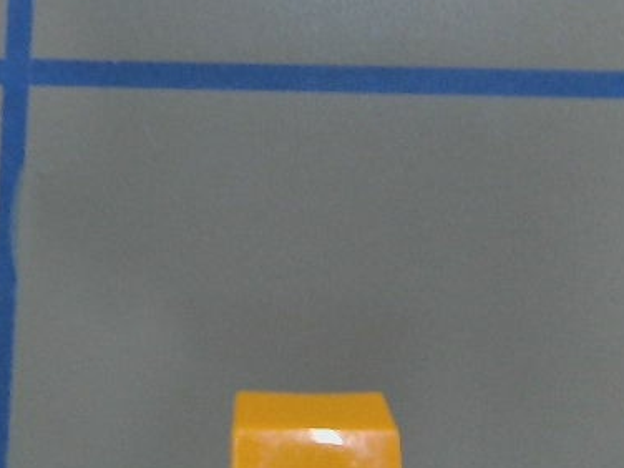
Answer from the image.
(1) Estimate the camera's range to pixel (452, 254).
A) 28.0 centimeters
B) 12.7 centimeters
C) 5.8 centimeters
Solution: A
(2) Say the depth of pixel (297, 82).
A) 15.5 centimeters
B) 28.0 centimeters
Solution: B
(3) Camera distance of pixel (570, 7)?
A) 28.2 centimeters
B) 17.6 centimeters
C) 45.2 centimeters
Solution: A
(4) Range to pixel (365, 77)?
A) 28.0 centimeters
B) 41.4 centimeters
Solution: A
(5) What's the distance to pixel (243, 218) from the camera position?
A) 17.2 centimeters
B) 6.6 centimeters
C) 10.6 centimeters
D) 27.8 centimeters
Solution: D
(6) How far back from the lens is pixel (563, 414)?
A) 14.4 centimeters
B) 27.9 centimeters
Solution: B
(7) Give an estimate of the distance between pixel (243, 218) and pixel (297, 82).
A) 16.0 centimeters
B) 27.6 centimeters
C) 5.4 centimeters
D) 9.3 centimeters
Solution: C
